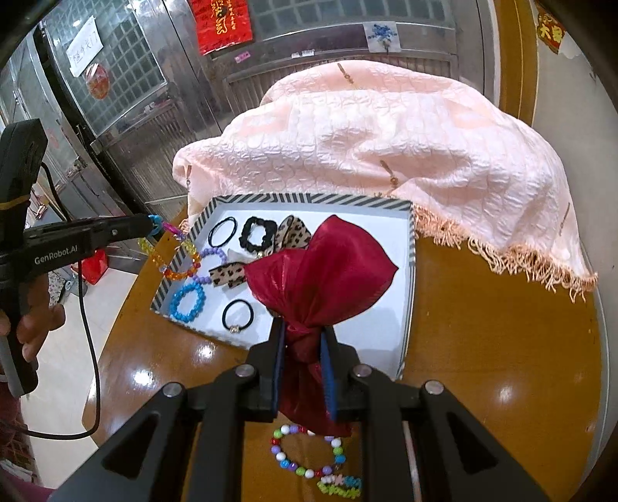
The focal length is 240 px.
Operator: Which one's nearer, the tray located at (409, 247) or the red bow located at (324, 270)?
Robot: The red bow
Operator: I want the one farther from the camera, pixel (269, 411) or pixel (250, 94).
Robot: Pixel (250, 94)
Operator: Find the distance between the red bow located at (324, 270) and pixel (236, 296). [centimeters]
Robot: Roughly 22.6 cm
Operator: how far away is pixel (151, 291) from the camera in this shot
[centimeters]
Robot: Roughly 36.2 cm
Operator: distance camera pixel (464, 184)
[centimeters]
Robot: Roughly 23.3 cm
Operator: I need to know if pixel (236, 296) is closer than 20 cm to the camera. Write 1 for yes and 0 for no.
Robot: 0
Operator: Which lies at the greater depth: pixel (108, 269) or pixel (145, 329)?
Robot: Pixel (108, 269)
